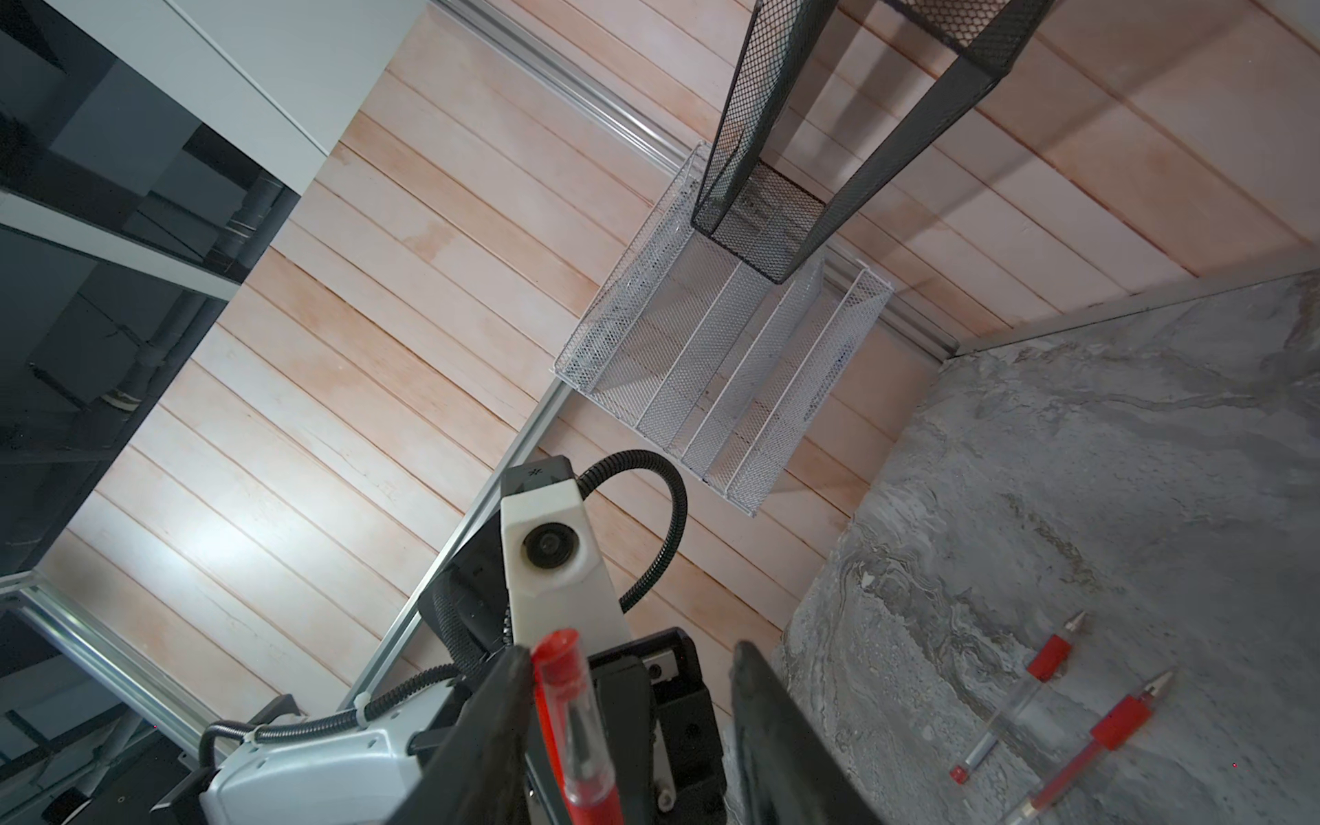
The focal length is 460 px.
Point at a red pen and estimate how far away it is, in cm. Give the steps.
Position in the image: (1052, 654)
Edge pixels: (957, 782), (1085, 611)
Size in pixels = √((1085 - 957)² + (782 - 611)²) = 214 px
True size ≈ 13.7 cm
Depth = focal length · true size / size in pixels = 460 · 13.7 / 214 = 29.4 cm
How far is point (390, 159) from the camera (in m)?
0.724
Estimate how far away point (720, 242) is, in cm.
56.8
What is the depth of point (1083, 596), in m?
0.310
